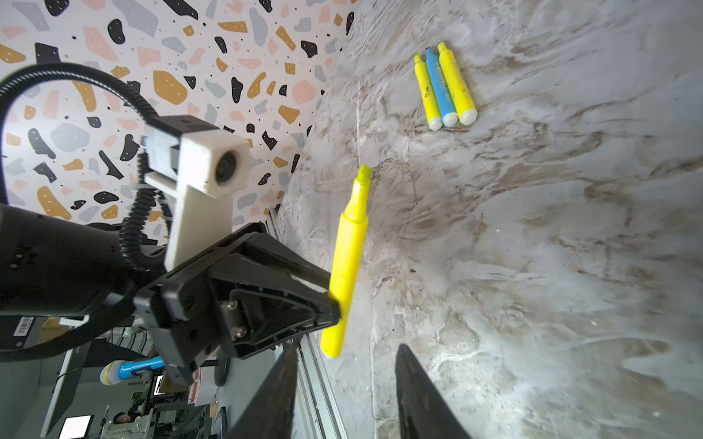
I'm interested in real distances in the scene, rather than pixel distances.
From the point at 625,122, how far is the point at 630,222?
60mm

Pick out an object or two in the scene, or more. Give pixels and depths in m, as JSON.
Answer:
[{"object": "yellow pen", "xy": [348, 258], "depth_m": 0.136}]

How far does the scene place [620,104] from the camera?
0.157 m

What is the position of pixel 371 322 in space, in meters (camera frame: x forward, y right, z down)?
(0.290, 0.029, 0.116)

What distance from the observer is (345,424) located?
0.285 m

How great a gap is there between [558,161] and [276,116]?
1.978 feet

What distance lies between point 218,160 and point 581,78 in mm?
250

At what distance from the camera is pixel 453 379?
20.0 centimetres

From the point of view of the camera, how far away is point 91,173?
546mm

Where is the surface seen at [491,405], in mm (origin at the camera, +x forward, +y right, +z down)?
(175, 103, 125)

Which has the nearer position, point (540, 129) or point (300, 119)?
point (540, 129)

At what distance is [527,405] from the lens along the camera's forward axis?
159mm

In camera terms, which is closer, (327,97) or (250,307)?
(250,307)

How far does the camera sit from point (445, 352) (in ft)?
0.690

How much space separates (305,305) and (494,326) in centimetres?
14.4

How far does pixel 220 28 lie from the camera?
526 mm

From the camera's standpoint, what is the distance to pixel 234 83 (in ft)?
1.887

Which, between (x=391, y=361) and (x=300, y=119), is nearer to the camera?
(x=391, y=361)
